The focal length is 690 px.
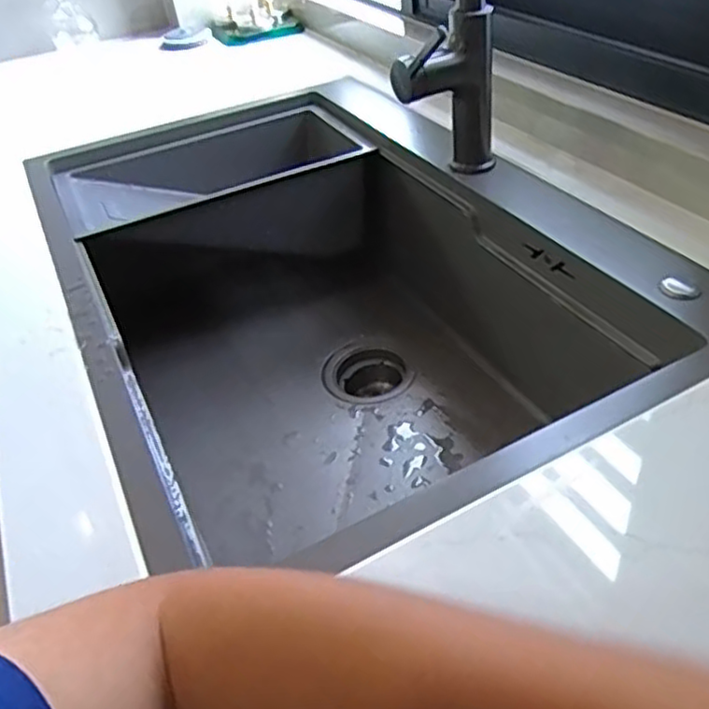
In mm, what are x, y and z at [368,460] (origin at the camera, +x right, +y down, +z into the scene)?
(15, 112, 738)

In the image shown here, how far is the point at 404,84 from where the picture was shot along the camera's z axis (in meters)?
0.64

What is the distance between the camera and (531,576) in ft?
1.19

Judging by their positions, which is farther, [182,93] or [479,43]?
[182,93]

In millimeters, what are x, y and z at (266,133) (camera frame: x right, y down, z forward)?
(-127, -322, 990)

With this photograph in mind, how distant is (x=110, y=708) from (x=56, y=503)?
25.6 centimetres

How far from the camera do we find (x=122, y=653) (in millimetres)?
257

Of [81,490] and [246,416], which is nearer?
[81,490]

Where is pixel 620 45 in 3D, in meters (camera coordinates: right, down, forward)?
(0.254, -0.295, 0.637)

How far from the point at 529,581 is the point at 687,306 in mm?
281

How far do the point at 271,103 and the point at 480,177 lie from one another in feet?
1.31

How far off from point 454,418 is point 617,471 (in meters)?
0.37

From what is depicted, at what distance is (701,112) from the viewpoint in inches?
24.44

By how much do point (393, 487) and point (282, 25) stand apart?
98.1 cm

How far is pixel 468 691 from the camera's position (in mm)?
229

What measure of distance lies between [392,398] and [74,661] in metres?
0.58

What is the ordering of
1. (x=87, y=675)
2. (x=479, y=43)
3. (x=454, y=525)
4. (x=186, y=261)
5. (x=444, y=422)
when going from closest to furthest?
(x=87, y=675) < (x=454, y=525) < (x=479, y=43) < (x=444, y=422) < (x=186, y=261)

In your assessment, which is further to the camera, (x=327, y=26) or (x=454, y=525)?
(x=327, y=26)

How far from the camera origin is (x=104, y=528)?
484 millimetres

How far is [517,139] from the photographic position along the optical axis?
2.549 ft

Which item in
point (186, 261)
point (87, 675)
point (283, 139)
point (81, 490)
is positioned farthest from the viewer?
point (283, 139)

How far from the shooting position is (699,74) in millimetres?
607

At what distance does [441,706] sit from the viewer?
0.758 feet
